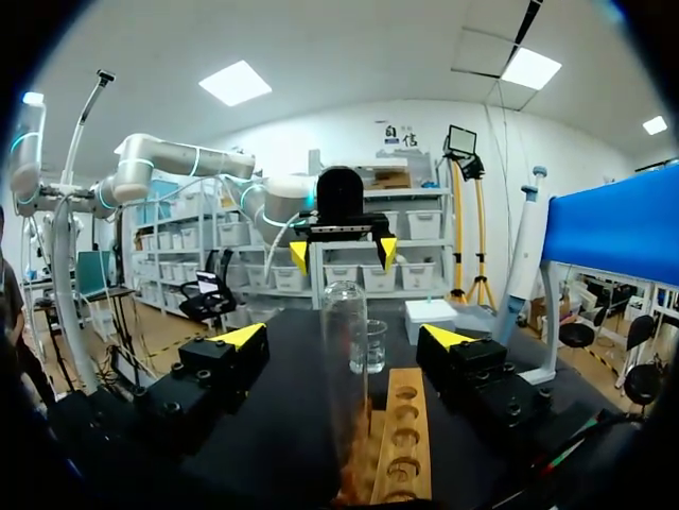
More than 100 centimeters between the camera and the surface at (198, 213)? Yes.
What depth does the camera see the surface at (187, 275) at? Approximately 226 centimeters.
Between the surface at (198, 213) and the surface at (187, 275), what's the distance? Approximately 79 centimeters.
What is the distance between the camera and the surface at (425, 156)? Approximately 215 centimeters.
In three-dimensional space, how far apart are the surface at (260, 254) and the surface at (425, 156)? Approximately 215 centimeters.
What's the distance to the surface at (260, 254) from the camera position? Approximately 248 centimeters.
